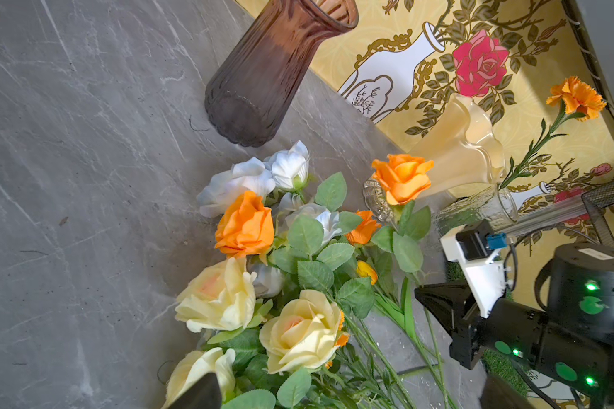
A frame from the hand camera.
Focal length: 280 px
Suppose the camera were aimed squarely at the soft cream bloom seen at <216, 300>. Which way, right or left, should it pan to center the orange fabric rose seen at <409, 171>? right
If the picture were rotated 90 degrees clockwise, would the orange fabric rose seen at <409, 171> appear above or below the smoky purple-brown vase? below
